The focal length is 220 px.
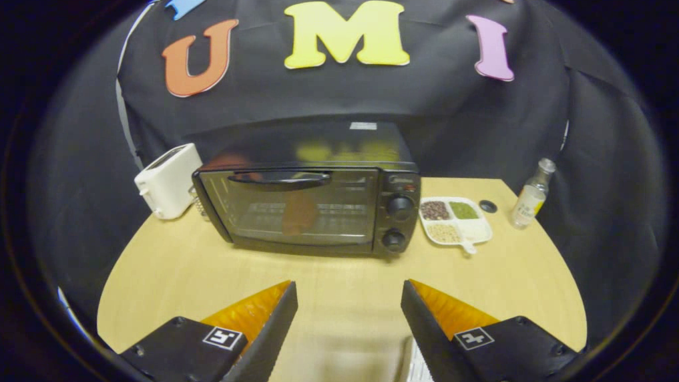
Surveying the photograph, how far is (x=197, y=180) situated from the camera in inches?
11.52

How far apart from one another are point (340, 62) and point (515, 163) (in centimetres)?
76.9

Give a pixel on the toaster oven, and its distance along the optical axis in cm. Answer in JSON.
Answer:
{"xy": [309, 209], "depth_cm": 30.9}

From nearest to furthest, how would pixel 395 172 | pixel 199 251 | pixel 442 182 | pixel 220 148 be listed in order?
1. pixel 395 172
2. pixel 199 251
3. pixel 442 182
4. pixel 220 148

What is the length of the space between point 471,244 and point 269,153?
0.42m

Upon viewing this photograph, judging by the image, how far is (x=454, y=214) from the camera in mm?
429

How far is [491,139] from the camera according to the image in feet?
1.97

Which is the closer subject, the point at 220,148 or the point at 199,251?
the point at 199,251

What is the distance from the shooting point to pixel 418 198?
10.56 inches

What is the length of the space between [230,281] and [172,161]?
15.59 inches

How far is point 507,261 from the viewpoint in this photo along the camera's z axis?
30.9 cm

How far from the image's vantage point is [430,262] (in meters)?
0.35

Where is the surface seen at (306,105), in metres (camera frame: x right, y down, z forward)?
(-0.101, -0.288, 0.583)

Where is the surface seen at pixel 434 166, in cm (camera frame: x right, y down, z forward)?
(32.5, -9.9, 68.4)

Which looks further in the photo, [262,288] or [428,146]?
[428,146]

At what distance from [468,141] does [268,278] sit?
2.407 ft

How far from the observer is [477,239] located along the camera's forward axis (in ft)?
1.19

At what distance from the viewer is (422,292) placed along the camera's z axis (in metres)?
0.12
